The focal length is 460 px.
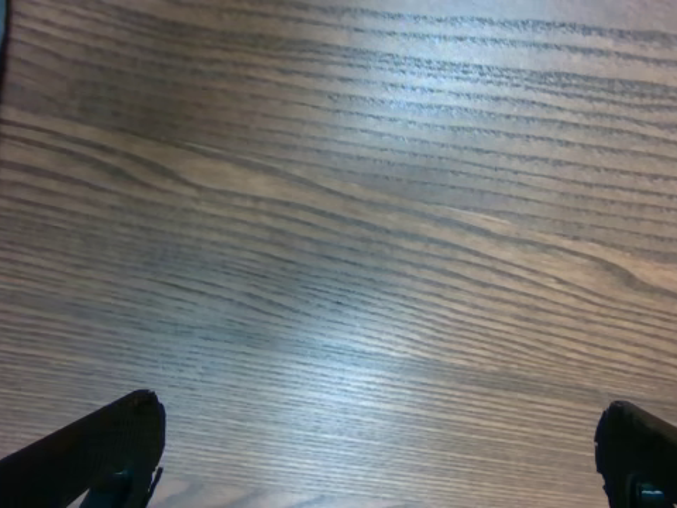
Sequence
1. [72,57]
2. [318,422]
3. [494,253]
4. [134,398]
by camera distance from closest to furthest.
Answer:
[134,398] → [72,57] → [494,253] → [318,422]

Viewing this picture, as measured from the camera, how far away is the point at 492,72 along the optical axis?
166 mm

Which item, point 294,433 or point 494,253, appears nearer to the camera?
point 494,253

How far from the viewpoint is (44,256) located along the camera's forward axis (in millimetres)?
187

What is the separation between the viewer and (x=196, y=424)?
220 mm

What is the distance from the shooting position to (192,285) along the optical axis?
0.194 meters

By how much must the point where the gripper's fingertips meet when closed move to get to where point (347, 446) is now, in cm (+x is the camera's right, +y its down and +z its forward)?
(-0.4, 6.2, 13.4)

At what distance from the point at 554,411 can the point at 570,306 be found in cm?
6.1

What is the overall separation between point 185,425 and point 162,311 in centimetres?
6.0

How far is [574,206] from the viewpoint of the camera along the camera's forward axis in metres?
0.186

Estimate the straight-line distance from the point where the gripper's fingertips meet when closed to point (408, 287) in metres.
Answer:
0.107

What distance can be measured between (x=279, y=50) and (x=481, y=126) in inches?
3.12

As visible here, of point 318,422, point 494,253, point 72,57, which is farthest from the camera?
point 318,422

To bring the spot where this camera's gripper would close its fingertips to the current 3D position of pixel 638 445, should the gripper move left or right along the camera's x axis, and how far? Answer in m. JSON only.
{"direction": "right", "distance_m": 0.044}

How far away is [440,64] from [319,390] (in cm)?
14.9

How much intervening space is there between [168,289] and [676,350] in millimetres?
244

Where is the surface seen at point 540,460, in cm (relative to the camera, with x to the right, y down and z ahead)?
(11.0, 11.3, 23.8)

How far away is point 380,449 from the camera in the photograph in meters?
0.230

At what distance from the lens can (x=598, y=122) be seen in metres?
0.173

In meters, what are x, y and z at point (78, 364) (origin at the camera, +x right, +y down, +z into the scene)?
(-0.110, 0.047, 0.206)

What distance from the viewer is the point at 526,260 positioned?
0.194m

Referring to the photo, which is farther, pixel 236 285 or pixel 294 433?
pixel 294 433

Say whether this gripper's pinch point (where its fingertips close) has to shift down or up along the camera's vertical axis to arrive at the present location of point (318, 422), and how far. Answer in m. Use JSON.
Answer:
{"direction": "down", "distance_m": 0.047}

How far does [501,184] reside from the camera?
18.1 cm

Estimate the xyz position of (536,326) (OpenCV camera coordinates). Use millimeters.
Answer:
(93, 34, 207)

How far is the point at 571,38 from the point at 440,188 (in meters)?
0.073

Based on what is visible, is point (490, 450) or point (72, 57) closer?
point (72, 57)
